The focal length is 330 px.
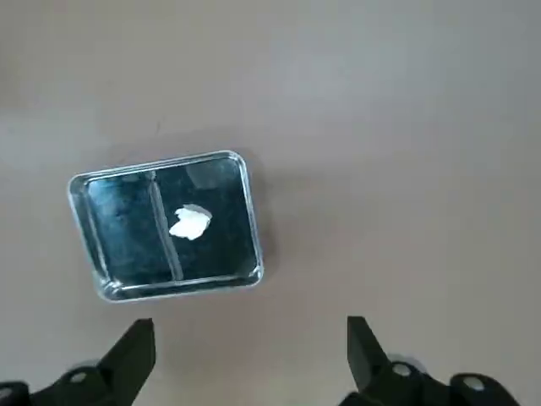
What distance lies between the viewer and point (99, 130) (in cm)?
46.8

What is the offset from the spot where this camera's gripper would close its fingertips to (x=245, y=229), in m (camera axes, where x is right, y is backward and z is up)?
(-0.030, -0.326, 0.018)

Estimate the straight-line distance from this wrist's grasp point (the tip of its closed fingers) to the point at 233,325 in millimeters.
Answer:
395

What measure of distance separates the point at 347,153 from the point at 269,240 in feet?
0.550

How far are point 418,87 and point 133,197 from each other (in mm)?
424

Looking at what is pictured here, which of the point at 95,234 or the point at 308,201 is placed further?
the point at 95,234

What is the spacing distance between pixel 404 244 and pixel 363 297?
0.329 ft

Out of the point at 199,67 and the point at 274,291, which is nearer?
the point at 199,67

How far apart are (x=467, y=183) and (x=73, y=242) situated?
59.1cm

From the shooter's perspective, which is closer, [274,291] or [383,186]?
[383,186]

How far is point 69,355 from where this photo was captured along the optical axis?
558 millimetres

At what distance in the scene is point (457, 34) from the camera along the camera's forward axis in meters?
0.408

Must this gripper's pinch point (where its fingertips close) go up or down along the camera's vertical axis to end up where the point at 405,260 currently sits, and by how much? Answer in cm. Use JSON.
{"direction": "down", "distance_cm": 2.7}

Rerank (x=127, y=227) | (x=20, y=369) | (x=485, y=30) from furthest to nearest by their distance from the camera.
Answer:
(x=20, y=369) → (x=127, y=227) → (x=485, y=30)

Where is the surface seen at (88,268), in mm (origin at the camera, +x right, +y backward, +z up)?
(-292, -519, -102)

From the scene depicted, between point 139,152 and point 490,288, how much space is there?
1.807ft

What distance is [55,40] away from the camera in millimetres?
444

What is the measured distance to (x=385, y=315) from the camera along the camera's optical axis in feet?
1.640

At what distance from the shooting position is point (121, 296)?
0.517 meters

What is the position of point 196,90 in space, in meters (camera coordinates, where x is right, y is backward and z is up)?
(-0.103, -0.446, 0.155)

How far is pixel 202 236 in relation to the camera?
1.602 feet

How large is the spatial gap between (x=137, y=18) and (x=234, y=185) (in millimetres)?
256

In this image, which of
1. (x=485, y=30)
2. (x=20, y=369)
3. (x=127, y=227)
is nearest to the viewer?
(x=485, y=30)

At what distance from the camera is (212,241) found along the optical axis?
48.9cm

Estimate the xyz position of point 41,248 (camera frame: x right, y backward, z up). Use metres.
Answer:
(-0.366, -0.516, -0.070)

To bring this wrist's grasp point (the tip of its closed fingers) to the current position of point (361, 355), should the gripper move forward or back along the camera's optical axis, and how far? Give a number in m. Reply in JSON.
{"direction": "back", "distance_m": 0.043}

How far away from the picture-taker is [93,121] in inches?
18.32
